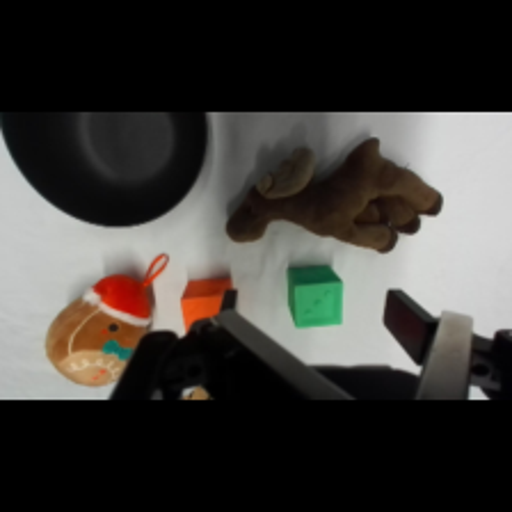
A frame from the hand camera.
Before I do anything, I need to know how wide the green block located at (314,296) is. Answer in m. around 0.060 meters
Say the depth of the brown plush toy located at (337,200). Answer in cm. around 27.9 centimeters
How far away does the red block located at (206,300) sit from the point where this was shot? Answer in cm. around 30.9 centimeters
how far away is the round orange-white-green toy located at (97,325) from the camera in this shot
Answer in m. around 0.288 meters
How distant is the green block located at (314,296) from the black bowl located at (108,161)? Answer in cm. around 27.2 centimeters
